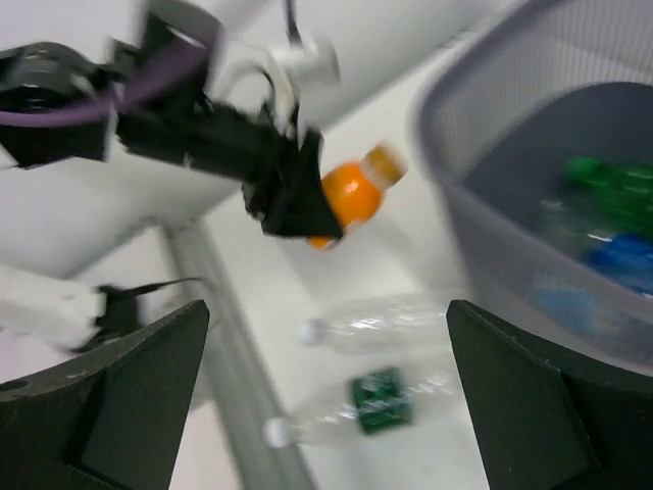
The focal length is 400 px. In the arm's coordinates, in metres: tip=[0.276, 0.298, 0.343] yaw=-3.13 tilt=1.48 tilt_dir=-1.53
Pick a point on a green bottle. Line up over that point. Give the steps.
Green bottle: at (622, 188)
Where the gripper would land: (449, 455)
Error right in the image ≈ 0.217 m
Error up in the image ≈ 0.200 m
Image right, in the arm's axes = (cos(yaw), sin(yaw)) = (cos(-3.13), sin(-3.13)) = (-1.000, -0.012)
Image up, in the arm's axes = (-sin(yaw), cos(yaw)) = (0.012, -1.000)
Move = error right × image right + error up × image up = 0.217 × (-1.000, -0.012) + 0.200 × (0.012, -1.000) = (-0.215, -0.203) m
New position = tip + move = (0.276, 0.298) + (-0.215, -0.203) = (0.061, 0.095) m
Length of the move = √((-0.215)² + (-0.203)²) = 0.296 m
Lined up already (within 0.02 m)? 0.296 ≥ 0.02, so no
